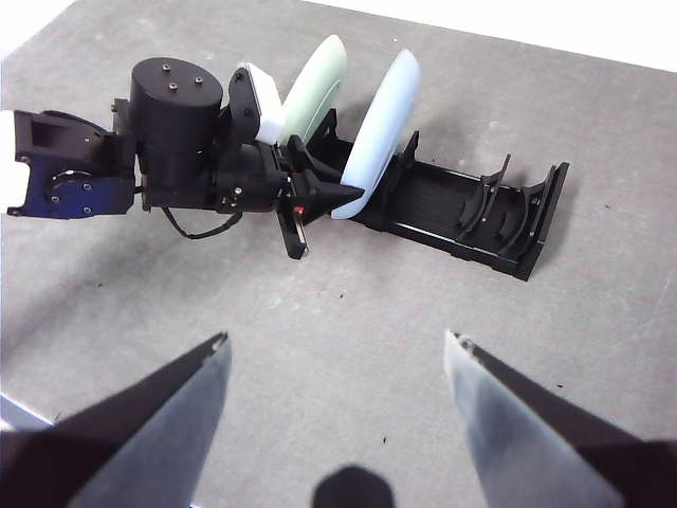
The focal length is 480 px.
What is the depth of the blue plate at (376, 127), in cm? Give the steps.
True size ~ 17.8 cm
Opposite edges: (345, 218), (412, 54)
Apparent size = sqrt((412 - 345)**2 + (218 - 54)**2) = 177 px
Depth = focal length * true size / apparent size = 480 * 17.8 / 177 = 48.3 cm
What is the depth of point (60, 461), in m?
0.060
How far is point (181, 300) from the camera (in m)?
0.570
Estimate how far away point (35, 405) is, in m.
0.517
